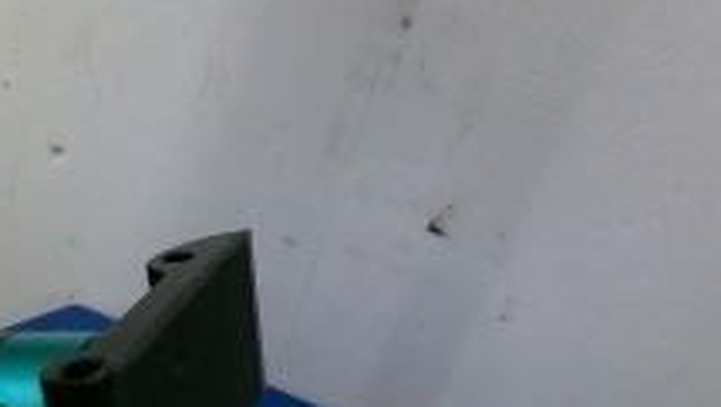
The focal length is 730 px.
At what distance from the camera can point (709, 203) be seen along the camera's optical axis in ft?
0.821

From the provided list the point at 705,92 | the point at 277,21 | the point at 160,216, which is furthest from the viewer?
the point at 160,216

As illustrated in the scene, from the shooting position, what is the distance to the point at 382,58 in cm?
27.4

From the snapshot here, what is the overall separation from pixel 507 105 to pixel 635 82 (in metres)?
0.046

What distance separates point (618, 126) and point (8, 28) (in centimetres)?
23.7

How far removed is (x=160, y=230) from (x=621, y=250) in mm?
180

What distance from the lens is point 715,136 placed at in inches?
9.75

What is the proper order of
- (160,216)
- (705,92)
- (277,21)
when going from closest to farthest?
(705,92), (277,21), (160,216)

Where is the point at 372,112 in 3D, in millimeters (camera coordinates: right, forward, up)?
(5, 277, 33)

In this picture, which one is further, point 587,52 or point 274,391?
point 274,391

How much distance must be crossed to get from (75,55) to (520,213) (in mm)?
182

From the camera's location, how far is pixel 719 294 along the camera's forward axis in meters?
0.252

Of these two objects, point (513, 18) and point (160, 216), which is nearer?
point (513, 18)

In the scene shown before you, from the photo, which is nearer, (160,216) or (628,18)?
(628,18)

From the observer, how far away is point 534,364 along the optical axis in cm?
27.2

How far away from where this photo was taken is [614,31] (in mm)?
253

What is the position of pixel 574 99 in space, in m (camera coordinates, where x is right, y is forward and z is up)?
(0.077, 0.258, 0.038)

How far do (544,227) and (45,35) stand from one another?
0.206 meters

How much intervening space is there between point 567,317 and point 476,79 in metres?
0.095

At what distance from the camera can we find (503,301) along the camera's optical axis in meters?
0.272

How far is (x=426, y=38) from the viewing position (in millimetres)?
270

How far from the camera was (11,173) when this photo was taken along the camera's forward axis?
317 mm

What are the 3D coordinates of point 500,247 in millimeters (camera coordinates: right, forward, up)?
(53, 270, -16)
